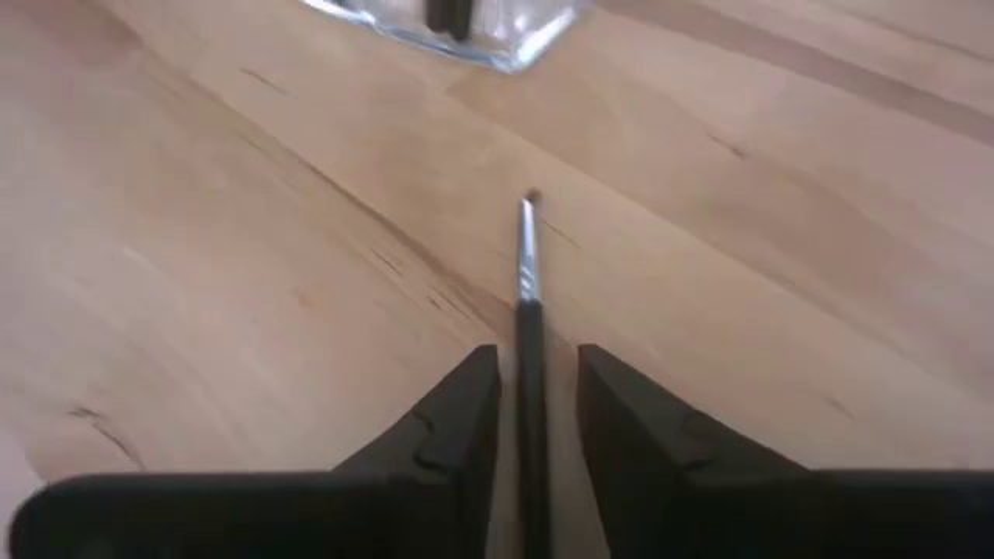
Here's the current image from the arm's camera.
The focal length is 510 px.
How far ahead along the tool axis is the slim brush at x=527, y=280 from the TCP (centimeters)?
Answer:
Still 1.1 centimeters.
